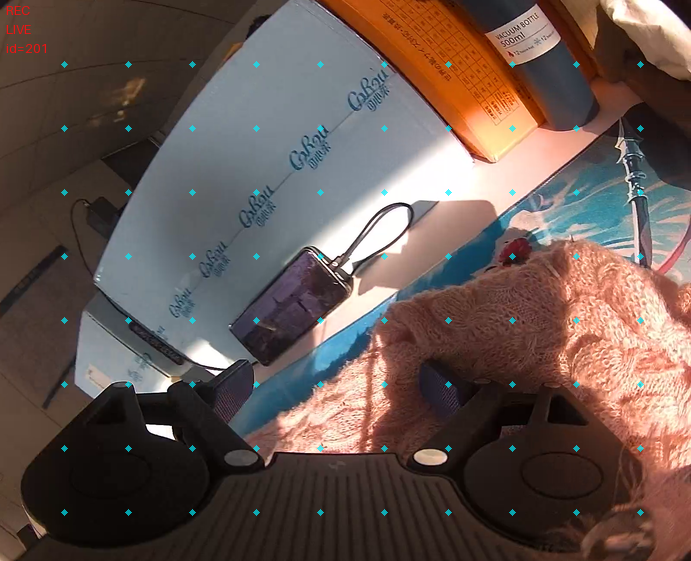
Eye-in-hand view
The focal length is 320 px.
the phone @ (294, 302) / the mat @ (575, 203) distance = 30.8 cm
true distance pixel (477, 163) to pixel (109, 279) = 50.6 cm
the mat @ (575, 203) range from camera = 17.3 cm
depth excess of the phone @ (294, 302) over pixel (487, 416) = 30.8 cm
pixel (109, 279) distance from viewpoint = 38.3 cm
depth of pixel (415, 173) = 32.6 cm
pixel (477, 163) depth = 32.2 cm
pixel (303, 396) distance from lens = 29.7 cm
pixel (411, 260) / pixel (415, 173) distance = 9.8 cm
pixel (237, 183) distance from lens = 32.8 cm
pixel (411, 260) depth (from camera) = 31.0 cm
